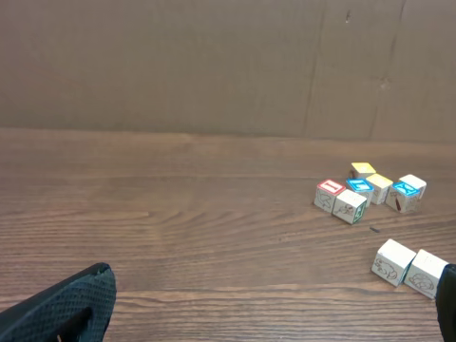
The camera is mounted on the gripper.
Should the TCP slide left or right to align with the whitish block at pixel x=395, y=256?
=> My answer: right.
How far away along the pointing direction is the whitish block at pixel x=395, y=256 from the gripper fingertips? Round it.
=> Close to 0.17 m.
